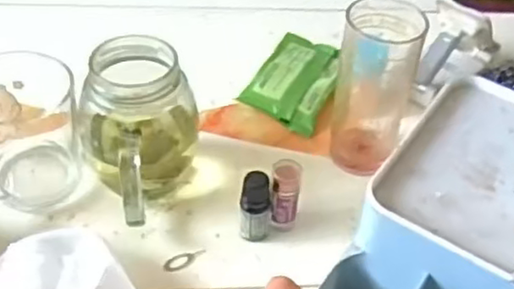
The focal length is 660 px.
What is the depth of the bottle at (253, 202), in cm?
52.1
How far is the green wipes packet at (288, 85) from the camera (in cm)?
67.4
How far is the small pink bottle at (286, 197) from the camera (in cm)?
53.1
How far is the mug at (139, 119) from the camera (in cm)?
53.1
